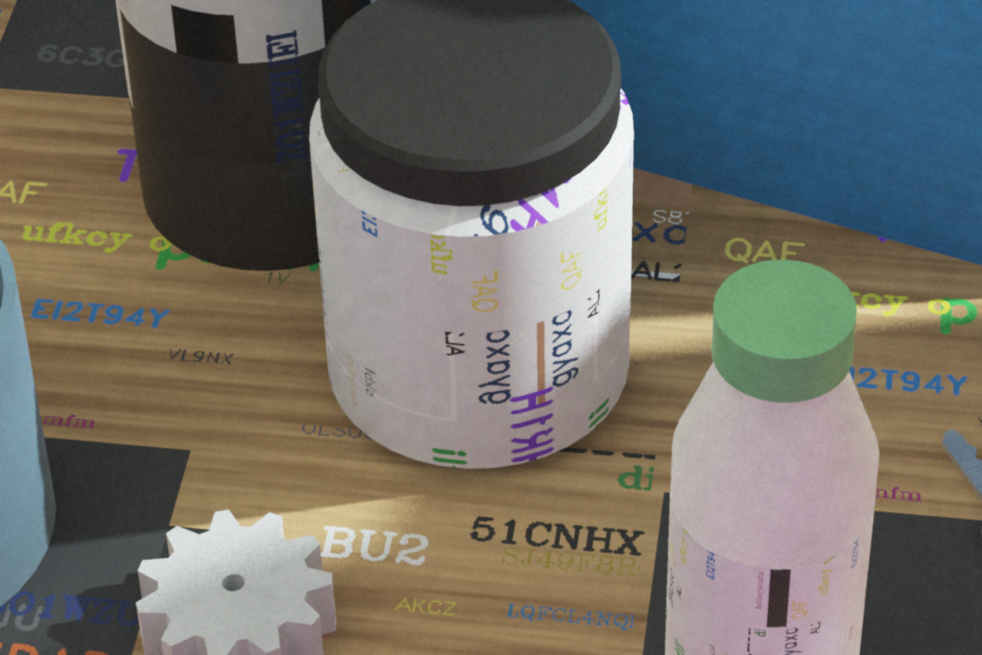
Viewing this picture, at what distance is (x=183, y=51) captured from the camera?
0.799m

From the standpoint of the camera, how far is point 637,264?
849 mm

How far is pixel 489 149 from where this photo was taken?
72.1 cm

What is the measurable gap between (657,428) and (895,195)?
102 mm

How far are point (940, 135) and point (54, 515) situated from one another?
0.259 metres

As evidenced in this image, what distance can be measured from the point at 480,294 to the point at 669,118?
0.456 feet

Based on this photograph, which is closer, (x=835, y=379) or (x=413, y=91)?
(x=835, y=379)

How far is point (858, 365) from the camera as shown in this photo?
2.686ft

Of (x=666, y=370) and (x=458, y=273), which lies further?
(x=666, y=370)

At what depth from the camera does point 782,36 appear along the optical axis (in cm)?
82.2

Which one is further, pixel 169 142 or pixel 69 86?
pixel 69 86

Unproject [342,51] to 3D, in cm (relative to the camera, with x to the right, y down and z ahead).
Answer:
(-3.7, -6.9, 74.8)

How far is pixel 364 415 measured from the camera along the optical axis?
791 millimetres

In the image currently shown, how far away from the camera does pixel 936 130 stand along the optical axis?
0.821 m

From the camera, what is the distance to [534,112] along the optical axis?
28.75 inches

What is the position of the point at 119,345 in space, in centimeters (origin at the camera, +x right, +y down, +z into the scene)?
(-10.2, 0.5, 83.0)

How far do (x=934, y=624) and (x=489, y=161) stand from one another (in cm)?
16.3
